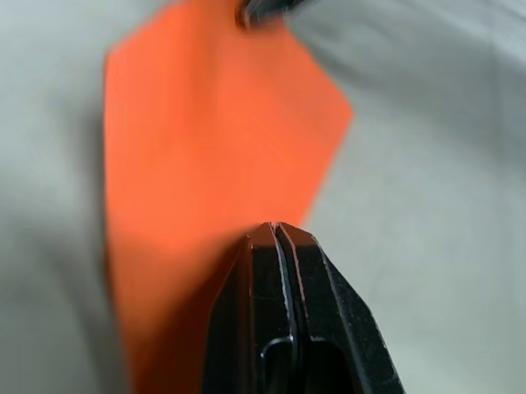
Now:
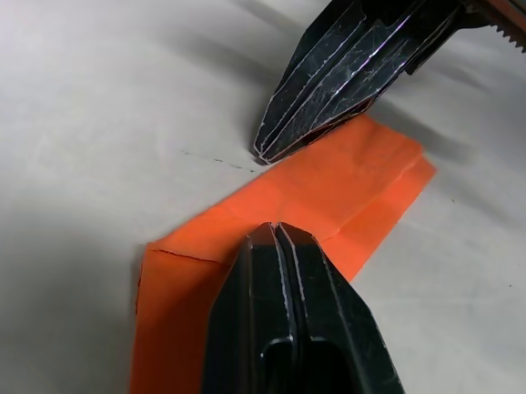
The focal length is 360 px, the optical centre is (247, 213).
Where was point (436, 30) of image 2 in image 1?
moved
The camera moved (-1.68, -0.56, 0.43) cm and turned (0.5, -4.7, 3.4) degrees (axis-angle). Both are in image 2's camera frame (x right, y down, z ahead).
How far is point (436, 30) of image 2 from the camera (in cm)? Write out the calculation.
Same point in image 1: it moved, so can't triangulate
Estimated depth ≈ 10.8 cm
